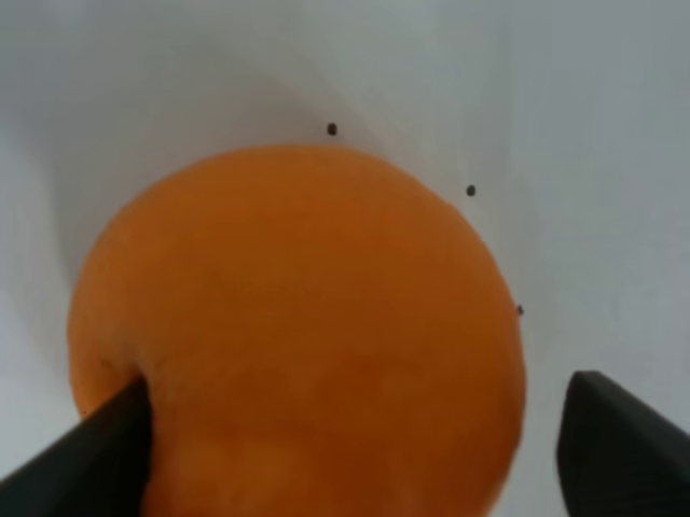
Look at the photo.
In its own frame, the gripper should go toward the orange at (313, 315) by 0.9 cm to the left and 3.0 cm up.
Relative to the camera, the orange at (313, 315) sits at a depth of 9.9 cm.
